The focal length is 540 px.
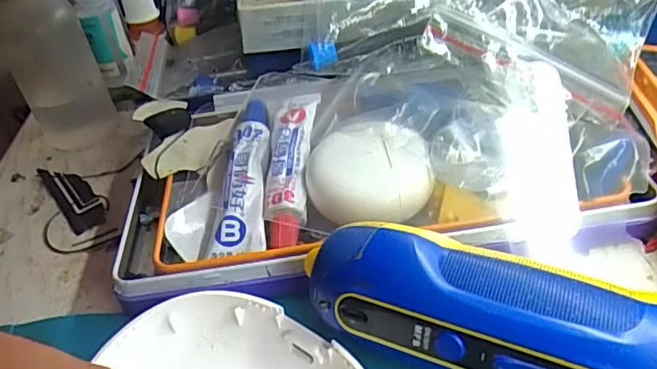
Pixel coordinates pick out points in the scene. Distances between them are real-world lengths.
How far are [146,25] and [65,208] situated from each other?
0.434 feet

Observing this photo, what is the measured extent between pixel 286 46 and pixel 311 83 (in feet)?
0.075

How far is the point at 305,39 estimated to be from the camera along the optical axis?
244 millimetres

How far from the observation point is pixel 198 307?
16.8 cm

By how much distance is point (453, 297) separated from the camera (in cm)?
13.0

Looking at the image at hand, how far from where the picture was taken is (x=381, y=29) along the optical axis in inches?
9.29

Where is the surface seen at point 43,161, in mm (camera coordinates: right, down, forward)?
(-138, -11, 264)

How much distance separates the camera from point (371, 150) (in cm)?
19.8

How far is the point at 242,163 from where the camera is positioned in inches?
8.18

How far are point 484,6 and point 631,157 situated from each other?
7.3cm

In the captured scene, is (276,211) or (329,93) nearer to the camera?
(276,211)

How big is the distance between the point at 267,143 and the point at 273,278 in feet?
0.211

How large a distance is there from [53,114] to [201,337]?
0.498 ft

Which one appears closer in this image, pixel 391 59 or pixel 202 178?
pixel 202 178

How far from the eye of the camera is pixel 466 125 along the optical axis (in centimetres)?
19.8

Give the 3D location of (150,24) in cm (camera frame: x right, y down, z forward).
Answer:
(-10.4, -9.4, 31.8)

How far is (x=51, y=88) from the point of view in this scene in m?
0.252

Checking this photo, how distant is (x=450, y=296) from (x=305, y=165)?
0.094 metres

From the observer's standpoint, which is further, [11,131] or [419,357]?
[11,131]

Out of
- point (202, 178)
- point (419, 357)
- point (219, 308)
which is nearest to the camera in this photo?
point (419, 357)

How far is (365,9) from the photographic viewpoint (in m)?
0.231

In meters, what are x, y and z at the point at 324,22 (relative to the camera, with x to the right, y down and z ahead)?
(-0.002, -0.070, 0.233)

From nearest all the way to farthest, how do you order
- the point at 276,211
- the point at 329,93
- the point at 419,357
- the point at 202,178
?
the point at 419,357 < the point at 276,211 < the point at 202,178 < the point at 329,93
